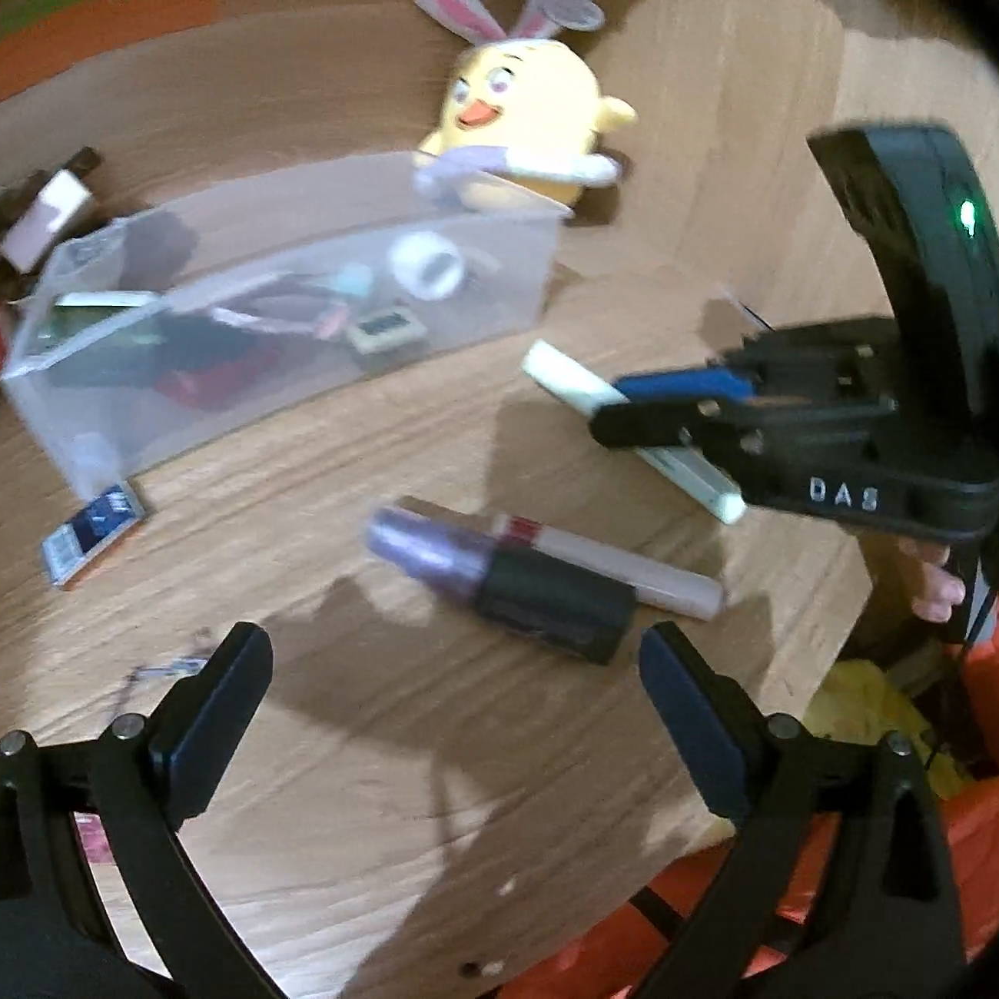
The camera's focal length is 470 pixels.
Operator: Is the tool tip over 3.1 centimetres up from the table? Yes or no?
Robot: No
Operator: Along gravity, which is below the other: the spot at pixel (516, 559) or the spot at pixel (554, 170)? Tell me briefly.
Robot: The one that's lower is the spot at pixel (516, 559).
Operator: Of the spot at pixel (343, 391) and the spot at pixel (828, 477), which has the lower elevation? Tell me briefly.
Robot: The one that's lower is the spot at pixel (343, 391).
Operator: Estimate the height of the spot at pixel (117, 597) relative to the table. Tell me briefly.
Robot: The spot at pixel (117, 597) is 0.0 centimetres above the table.
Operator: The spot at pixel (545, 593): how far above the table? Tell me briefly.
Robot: Relative to the table, the height of the spot at pixel (545, 593) is 2.3 centimetres.
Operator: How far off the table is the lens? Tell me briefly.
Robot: The lens's height over the table is 14.3 centimetres.
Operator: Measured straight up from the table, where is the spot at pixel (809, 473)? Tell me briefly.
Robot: Relative to the table, the height of the spot at pixel (809, 473) is 7.7 centimetres.
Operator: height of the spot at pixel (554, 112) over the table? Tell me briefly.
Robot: Measured up from the table, the spot at pixel (554, 112) is at 11.3 centimetres.
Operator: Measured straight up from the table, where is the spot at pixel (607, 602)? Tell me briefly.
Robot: Relative to the table, the height of the spot at pixel (607, 602) is 2.6 centimetres.
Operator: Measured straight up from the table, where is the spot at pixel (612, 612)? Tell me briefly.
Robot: Relative to the table, the height of the spot at pixel (612, 612) is 2.5 centimetres.
